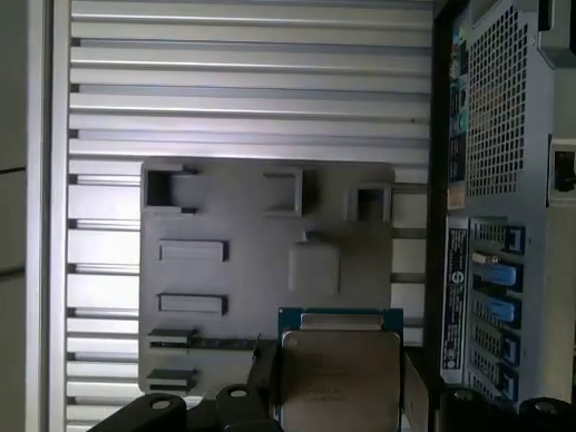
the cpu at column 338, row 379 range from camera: 154 mm
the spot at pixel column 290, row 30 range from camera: 385 mm
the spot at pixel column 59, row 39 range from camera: 394 mm
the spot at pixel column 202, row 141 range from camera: 389 mm
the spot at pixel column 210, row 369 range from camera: 384 mm
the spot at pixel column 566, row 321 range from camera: 208 mm
